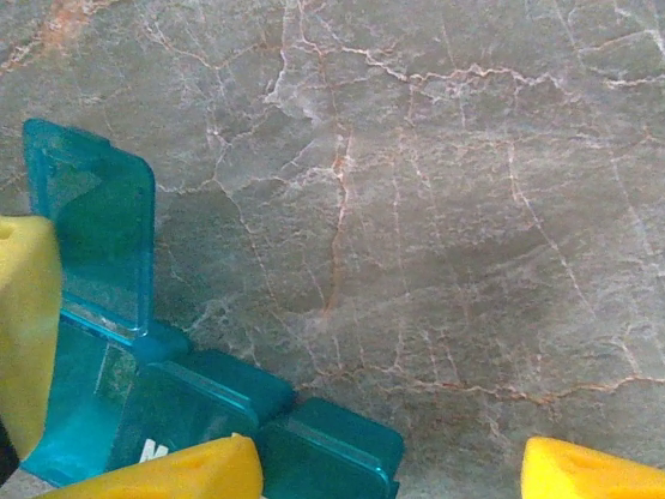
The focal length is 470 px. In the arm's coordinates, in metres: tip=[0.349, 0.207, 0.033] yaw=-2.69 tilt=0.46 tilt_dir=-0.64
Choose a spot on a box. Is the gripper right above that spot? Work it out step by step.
Box: at (193, 402)
Going straight down, the gripper lands at: (392, 455)
Offset right in the picture ~ -0.041 m
Offset up in the picture ~ 0.010 m
Picture right, in the arm's axes = (cos(yaw), sin(yaw)) = (cos(-2.69), sin(-2.69)) = (-0.900, -0.436)
Picture up, in the arm's axes = (-sin(yaw), cos(yaw)) = (0.436, -0.900)
Move = offset right * picture right + offset up * picture up = -0.041 * (-0.900, -0.436) + 0.010 * (0.436, -0.900) = (0.041, 0.009) m
Goal = tip + move = (0.349, 0.207) + (0.041, 0.009) = (0.390, 0.216) m
Length of the move = sqrt(0.041**2 + 0.009**2) = 0.042 m
Lined up (within 0.02 m)? 0.042 >= 0.02, so no
